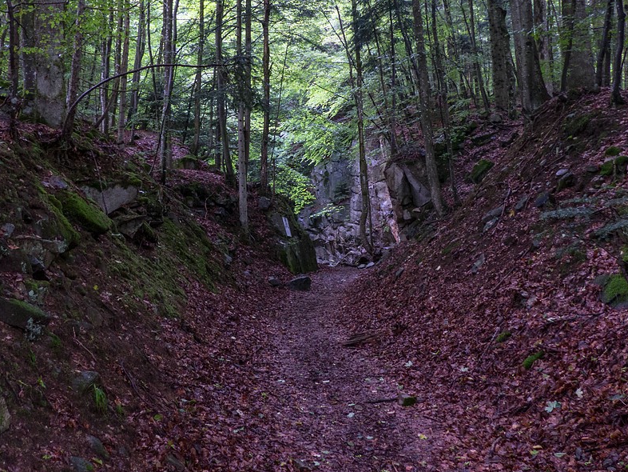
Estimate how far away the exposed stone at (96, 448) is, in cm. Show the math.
Edges: (88, 435), (105, 459)
True size ≈ 25.1 cm
Size in the image = √((105 − 88)² + (459 − 435)²) = 29 px
Focal length ≈ 460 px
Depth = focal length × true size ÷ size in the image = 460 × 25.1 ÷ 29 = 398.1 cm
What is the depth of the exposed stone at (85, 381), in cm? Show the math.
Edges: (71, 382), (99, 382)
True size ≈ 27.2 cm
Size in the image = 99 − 71 = 28 px
Depth = focal length × true size ÷ size in the image = 460 × 27.2 ÷ 28 = 446.9 cm
